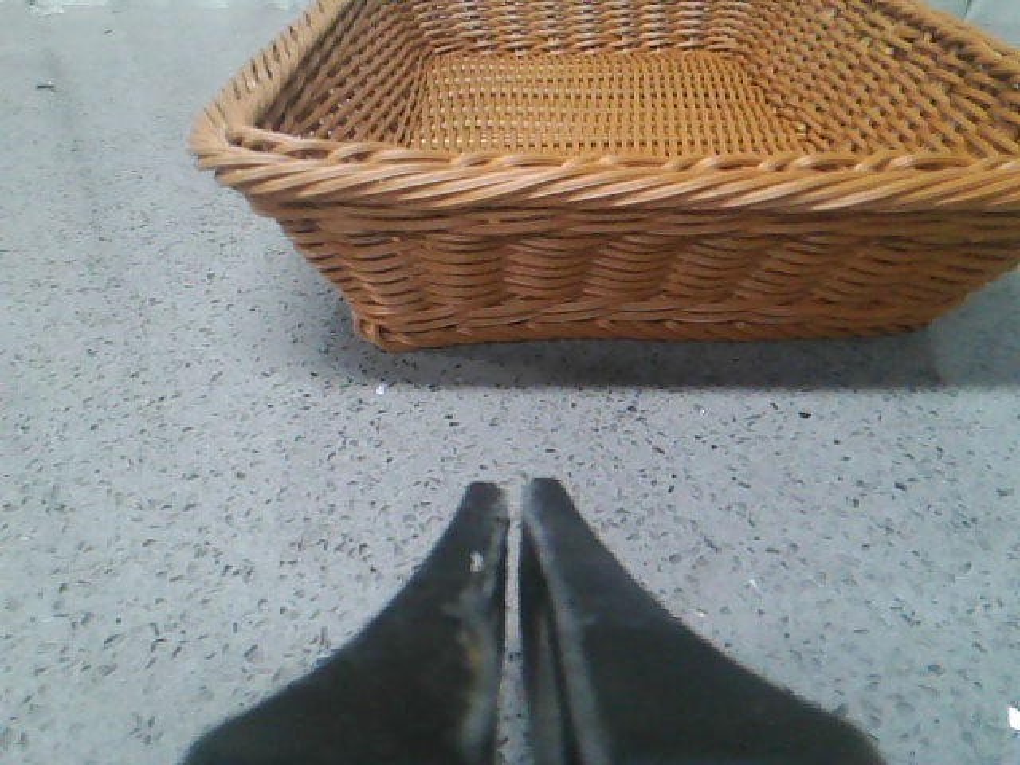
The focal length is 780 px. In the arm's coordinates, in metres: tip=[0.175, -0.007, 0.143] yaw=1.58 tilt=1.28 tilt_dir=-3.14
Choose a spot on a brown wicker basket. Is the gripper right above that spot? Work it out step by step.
Brown wicker basket: pixel (498, 168)
Going straight down, the gripper lands at: (497, 721)
Offset right in the picture ≈ -0.004 m
Offset up in the picture ≈ 0.088 m
Picture right, in the arm's axes = (cos(yaw), sin(yaw)) = (cos(1.58), sin(1.58)) = (-0.009, 1.000)
Picture up, in the arm's axes = (-sin(yaw), cos(yaw)) = (-1.000, -0.009)
Move = offset right · picture right + offset up · picture up = -0.004 · (-0.009, 1.000) + 0.088 · (-1.000, -0.009) = (-0.088, -0.005) m
Goal = tip + move = (0.175, -0.007) + (-0.088, -0.005) = (0.087, -0.012) m
Length of the move = √((-0.088)² + (-0.005)²) = 0.088 m
Lined up (within 0.02 m)? 0.088 ≥ 0.02, so no
